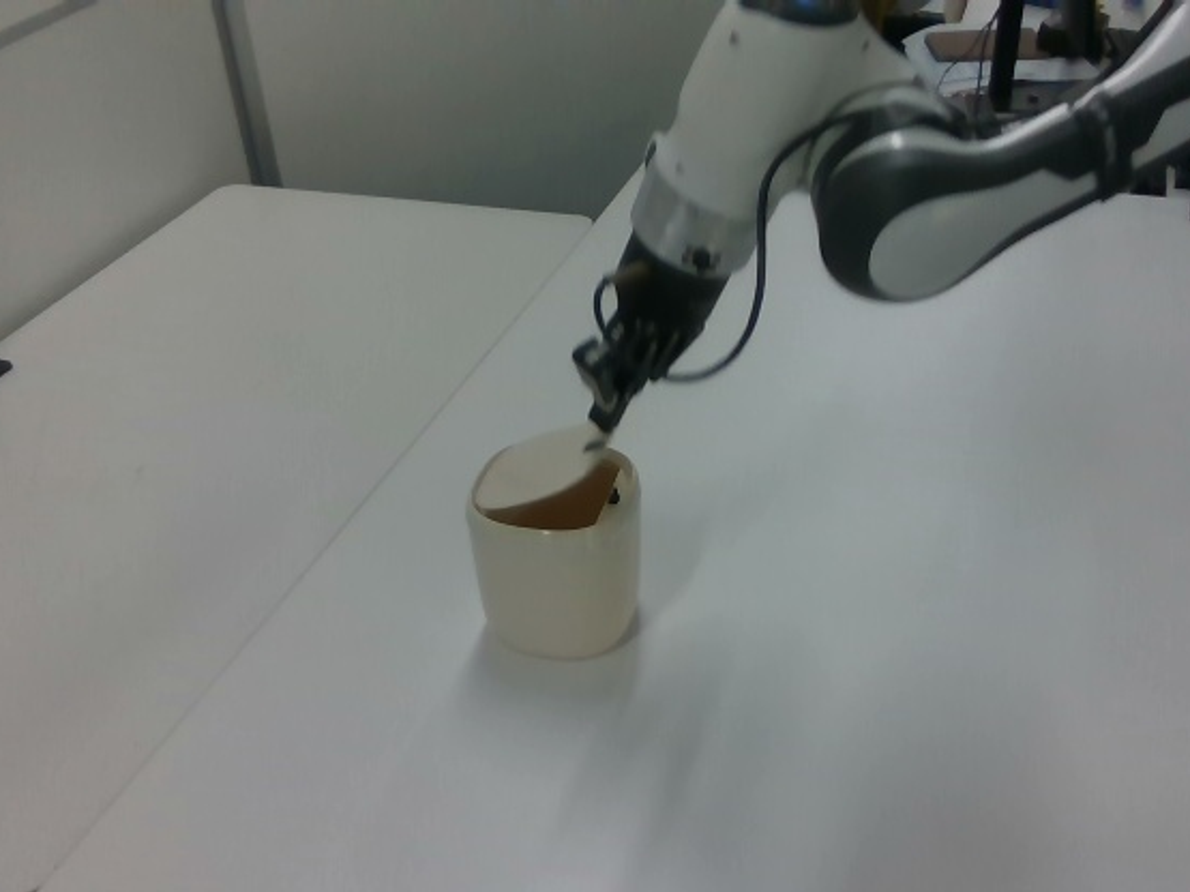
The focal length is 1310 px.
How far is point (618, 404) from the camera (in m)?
0.976
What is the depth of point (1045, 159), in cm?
72.4
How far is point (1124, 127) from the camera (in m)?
0.720
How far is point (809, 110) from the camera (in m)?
0.772
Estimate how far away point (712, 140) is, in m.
0.787
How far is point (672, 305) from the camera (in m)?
0.877
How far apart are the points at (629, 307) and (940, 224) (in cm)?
23.1
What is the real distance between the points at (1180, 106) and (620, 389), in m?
0.404
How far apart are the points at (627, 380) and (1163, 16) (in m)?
0.405
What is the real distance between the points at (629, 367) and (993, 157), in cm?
30.5
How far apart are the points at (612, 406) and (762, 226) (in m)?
0.196
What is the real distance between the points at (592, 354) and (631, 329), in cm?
3.2
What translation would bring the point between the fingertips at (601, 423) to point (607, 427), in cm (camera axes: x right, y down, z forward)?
0.5, 0.4, -1.3
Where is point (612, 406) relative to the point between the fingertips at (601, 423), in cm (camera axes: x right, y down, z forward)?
0.7, -1.1, -2.8
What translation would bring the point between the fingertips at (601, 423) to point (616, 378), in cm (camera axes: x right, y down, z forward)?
1.0, -3.1, -3.6
